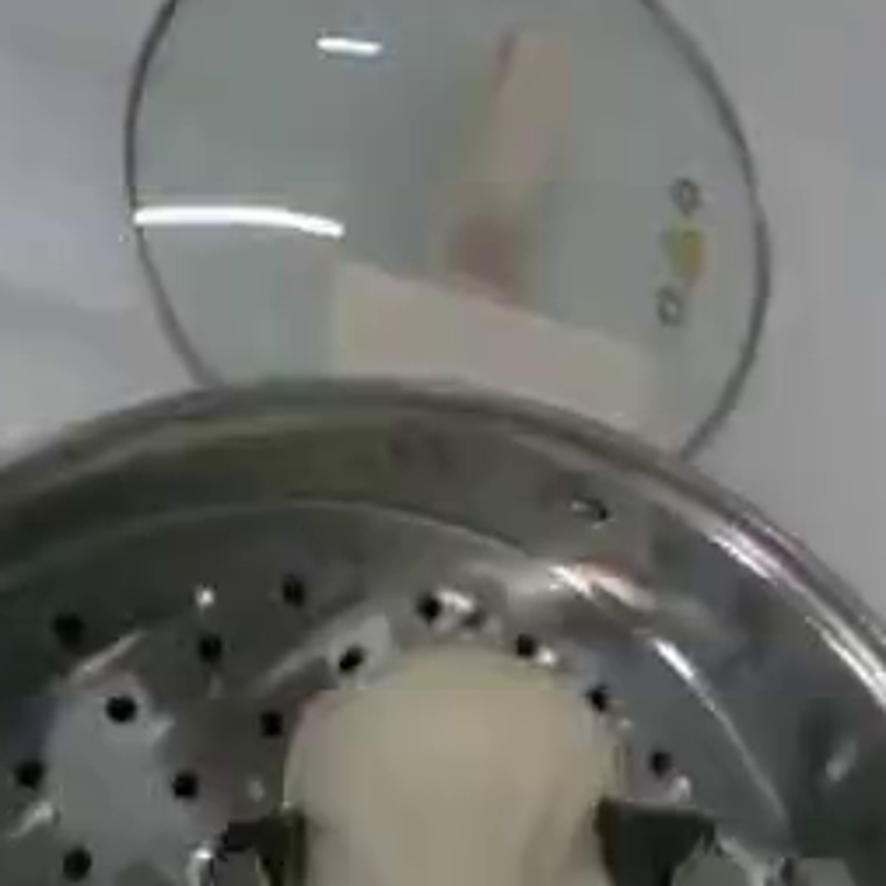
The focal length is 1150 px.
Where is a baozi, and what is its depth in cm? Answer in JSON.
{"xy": [450, 800], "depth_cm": 19.4}
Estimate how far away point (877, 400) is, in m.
0.530
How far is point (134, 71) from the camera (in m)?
0.457
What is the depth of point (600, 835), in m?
0.198
